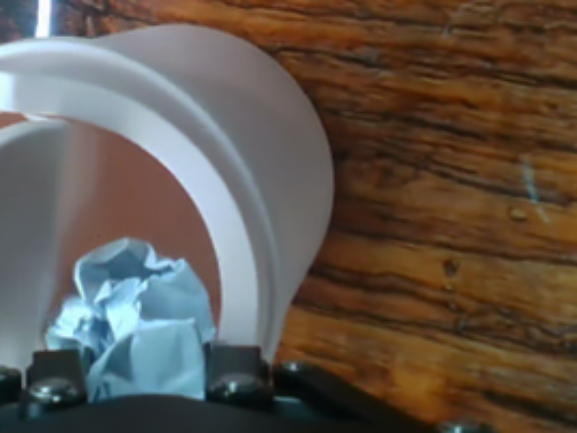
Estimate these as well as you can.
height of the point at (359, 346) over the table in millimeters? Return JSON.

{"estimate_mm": 0}

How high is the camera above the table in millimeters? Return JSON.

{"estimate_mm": 386}

